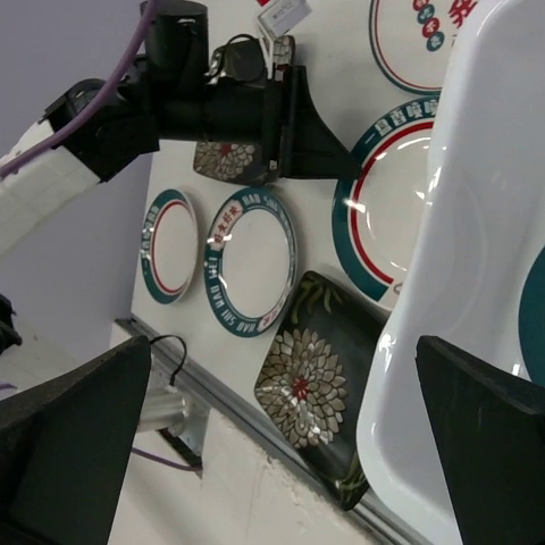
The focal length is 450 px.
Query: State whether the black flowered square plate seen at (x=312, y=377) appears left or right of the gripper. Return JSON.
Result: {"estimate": "right"}
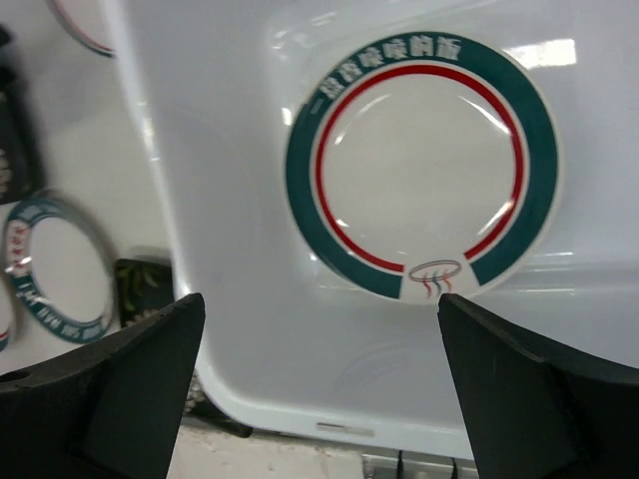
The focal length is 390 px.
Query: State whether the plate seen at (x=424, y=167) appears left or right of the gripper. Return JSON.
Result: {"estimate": "right"}
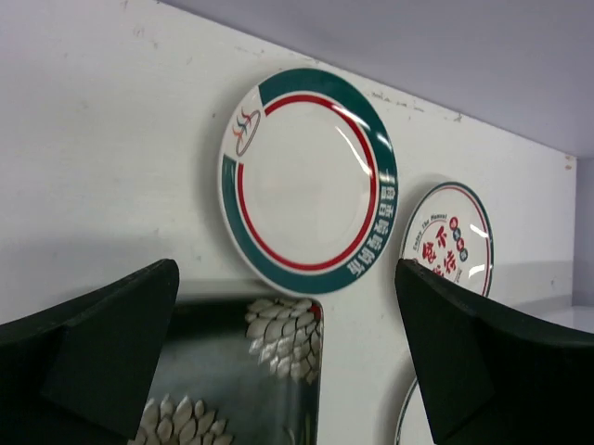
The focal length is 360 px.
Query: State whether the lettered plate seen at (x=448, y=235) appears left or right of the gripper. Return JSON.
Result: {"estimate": "right"}
